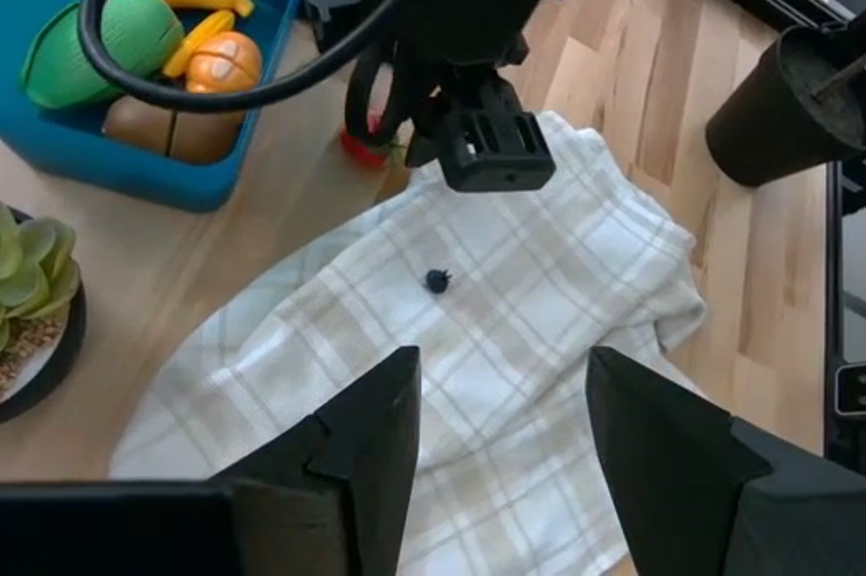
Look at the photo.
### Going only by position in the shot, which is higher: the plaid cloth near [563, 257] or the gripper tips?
In the shot, the plaid cloth near [563, 257] appears higher than the gripper tips.

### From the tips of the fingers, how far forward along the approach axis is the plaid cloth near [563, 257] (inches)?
Still 10.6in.

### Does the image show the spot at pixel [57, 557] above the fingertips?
No.

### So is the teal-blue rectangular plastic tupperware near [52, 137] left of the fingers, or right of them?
The teal-blue rectangular plastic tupperware near [52, 137]? left.

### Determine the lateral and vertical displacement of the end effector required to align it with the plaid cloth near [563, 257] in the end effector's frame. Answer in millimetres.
It's 59mm to the right and 59mm down.

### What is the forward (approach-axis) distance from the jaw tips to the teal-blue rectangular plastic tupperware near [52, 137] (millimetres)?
Still 154mm.

